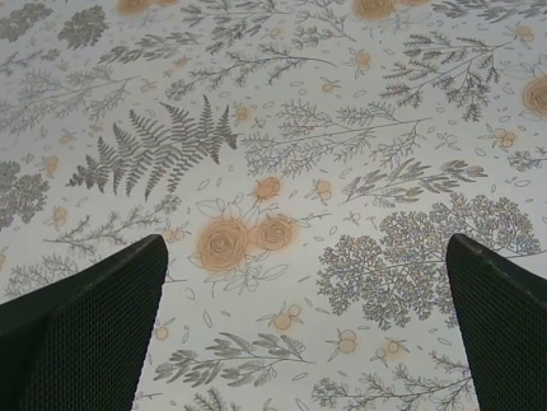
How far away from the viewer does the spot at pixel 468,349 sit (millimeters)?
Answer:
129 millimeters.
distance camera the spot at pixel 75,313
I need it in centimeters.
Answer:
9.7 centimeters.
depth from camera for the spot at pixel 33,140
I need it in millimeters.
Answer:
486 millimeters.
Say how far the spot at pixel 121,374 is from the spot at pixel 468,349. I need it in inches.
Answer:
3.4 inches.
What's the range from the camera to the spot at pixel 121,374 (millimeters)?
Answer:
120 millimeters.
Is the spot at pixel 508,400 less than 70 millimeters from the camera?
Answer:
No.
